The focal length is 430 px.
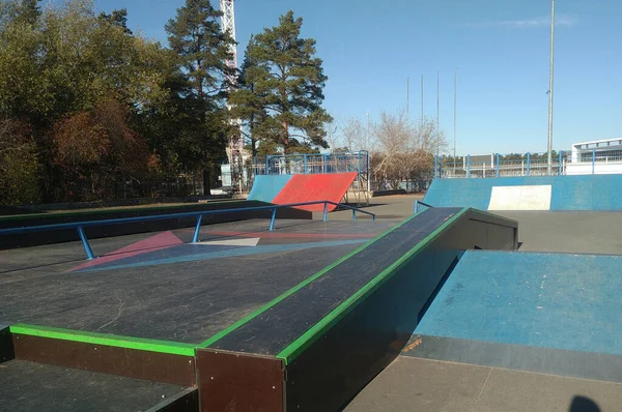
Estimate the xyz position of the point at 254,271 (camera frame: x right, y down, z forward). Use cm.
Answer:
(-67, 78, 511)

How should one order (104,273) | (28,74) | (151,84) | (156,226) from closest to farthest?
(104,273) < (156,226) < (28,74) < (151,84)

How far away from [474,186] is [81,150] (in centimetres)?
2098

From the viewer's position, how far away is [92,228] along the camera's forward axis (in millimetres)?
8562

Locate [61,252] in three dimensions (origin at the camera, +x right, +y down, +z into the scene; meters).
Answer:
(-4.06, 0.75, 7.07)

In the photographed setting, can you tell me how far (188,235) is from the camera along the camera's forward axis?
8672 millimetres

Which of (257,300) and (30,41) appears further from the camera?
(30,41)

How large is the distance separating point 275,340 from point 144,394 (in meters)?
0.80

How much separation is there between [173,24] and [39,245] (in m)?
39.8

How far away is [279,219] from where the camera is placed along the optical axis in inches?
472

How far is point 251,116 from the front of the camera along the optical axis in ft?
131

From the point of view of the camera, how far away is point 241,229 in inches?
384

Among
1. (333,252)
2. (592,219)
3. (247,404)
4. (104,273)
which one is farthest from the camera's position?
(592,219)

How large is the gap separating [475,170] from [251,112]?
19782 millimetres

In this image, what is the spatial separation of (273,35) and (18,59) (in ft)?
71.2

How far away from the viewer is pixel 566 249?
10.3 m

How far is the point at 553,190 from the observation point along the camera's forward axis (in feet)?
64.8

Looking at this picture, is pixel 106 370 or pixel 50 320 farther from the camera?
pixel 50 320

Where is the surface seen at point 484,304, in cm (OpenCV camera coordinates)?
(197, 112, 491)

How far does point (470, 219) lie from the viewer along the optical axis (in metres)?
6.86

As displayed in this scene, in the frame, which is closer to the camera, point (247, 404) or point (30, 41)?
point (247, 404)

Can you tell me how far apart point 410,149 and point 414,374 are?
38.5m

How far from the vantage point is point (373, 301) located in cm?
354
